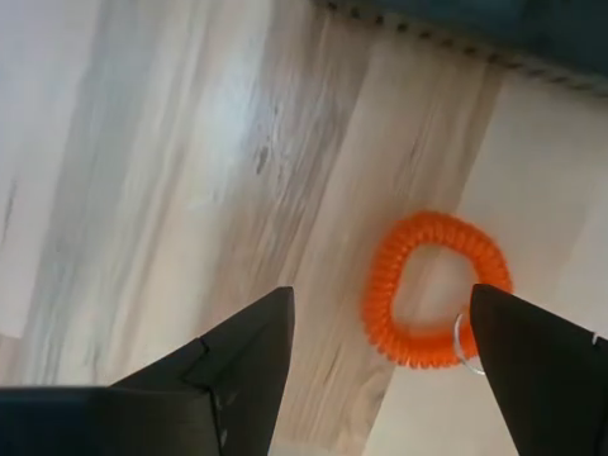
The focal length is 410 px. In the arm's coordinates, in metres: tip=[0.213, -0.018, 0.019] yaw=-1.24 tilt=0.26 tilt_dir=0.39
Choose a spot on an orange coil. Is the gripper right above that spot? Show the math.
Orange coil: pixel (417, 350)
Going straight down, the gripper lands at: (382, 280)
Offset right in the image ≈ 0.012 m
Offset up in the image ≈ -0.024 m
Image right, in the arm's axes = (cos(yaw), sin(yaw)) = (cos(-1.24), sin(-1.24)) = (0.325, -0.946)
Image up, in the arm's axes = (-sin(yaw), cos(yaw)) = (0.946, 0.325)
Move = offset right · image right + offset up · image up = 0.012 · (0.325, -0.946) + (-0.024) · (0.946, 0.325) = (-0.019, -0.019) m
Goal = tip + move = (0.213, -0.018) + (-0.019, -0.019) = (0.194, -0.037) m
Distance to move = √((-0.019)² + (-0.019)²) = 0.027 m
Lined up (within 0.02 m)? 0.027 ≥ 0.02, so no
